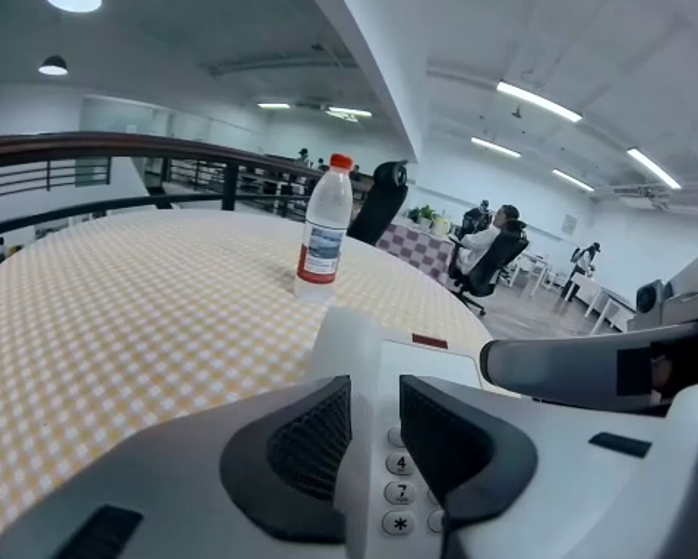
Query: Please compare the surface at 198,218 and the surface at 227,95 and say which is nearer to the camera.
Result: the surface at 198,218
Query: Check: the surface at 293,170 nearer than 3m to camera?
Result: yes
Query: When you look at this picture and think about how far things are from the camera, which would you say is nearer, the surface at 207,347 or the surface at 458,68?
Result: the surface at 207,347
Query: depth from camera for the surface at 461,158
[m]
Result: 4.81m
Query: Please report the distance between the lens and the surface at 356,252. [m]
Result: 0.65m
